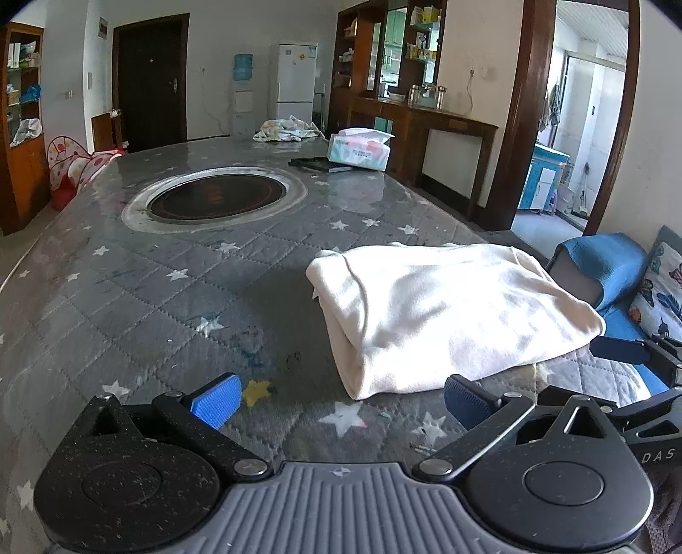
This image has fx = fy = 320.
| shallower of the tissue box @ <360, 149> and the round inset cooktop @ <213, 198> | the round inset cooktop |
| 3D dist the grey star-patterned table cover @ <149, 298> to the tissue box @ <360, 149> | 500 mm |
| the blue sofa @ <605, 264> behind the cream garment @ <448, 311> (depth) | 503 mm |
